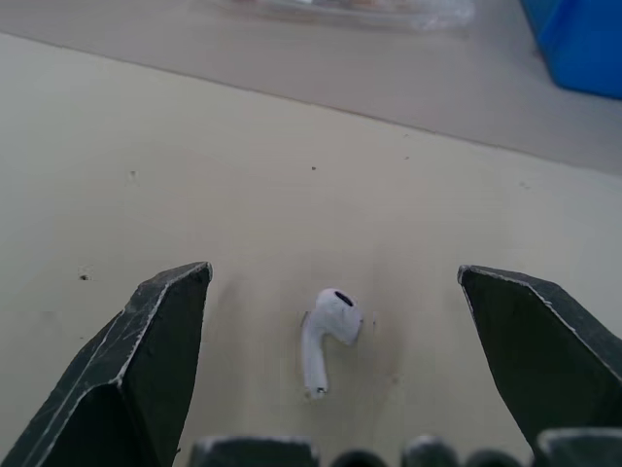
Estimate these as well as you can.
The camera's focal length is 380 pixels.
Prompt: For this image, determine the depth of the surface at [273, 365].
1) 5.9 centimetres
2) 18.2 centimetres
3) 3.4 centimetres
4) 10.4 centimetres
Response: 4)

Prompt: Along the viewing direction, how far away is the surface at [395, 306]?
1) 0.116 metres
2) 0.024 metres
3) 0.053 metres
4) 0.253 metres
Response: 1)

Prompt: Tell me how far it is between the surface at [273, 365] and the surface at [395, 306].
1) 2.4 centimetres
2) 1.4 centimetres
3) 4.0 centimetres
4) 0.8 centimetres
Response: 3)

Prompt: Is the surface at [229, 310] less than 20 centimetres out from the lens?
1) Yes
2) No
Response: 1)

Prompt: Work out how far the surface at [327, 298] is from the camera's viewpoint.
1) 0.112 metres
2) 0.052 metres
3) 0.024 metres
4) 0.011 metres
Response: 1)

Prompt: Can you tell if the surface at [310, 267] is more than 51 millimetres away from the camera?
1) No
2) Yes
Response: 2)

